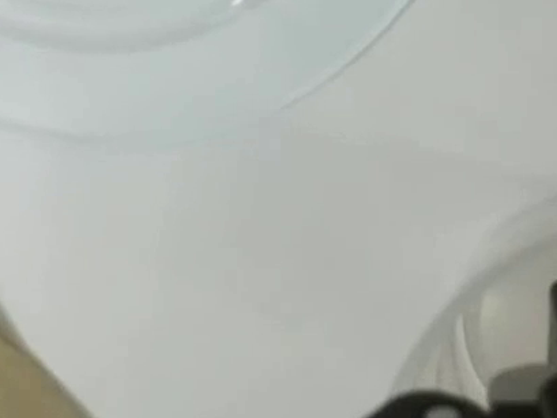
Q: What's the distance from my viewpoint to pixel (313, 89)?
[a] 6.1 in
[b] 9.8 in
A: [b] 9.8 in
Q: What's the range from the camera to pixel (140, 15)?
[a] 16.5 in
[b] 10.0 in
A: [b] 10.0 in
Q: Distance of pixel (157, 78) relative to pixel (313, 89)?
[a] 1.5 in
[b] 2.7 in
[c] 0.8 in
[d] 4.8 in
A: [a] 1.5 in
